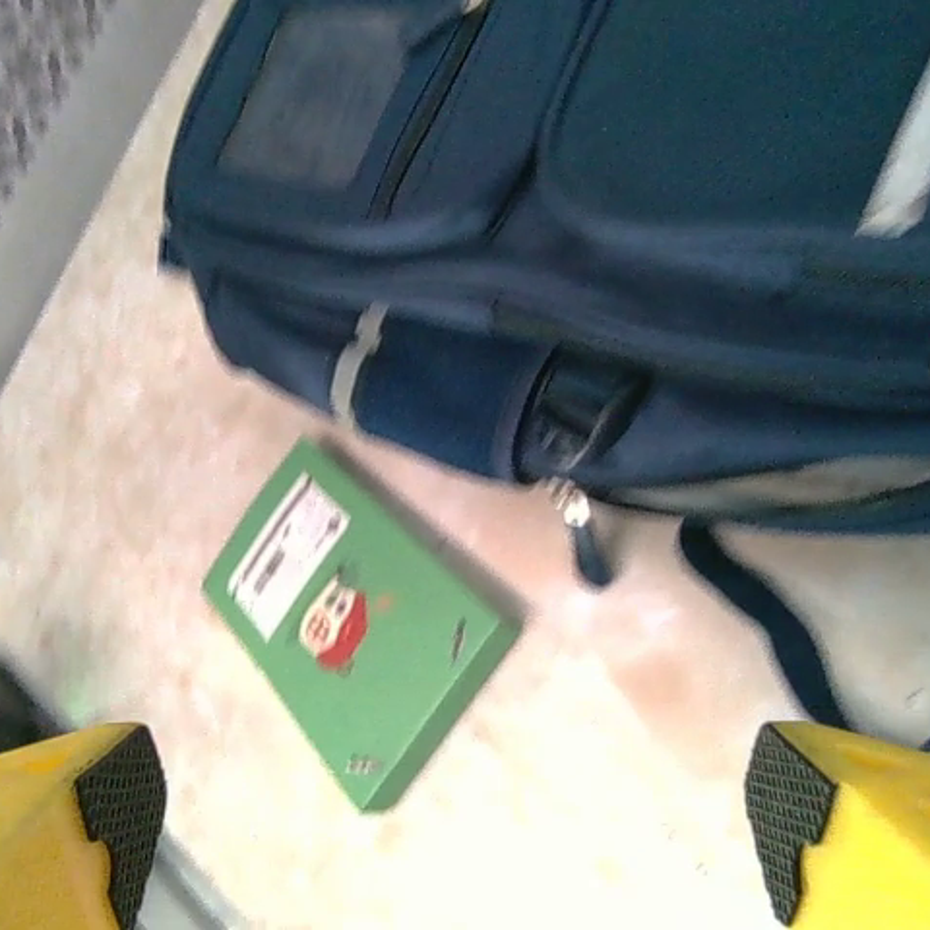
(1) Moving the bag seen at column 708, row 262 toward the green book: is that a move to the left or to the right in this view?
Solution: left
(2) To be at the bag seen at column 708, row 262, must the green book go farther from the camera or closer to it?
Solution: closer
(3) Which is it in the photo: is the bag seen at column 708, row 262 up or down from the green book?
Solution: up
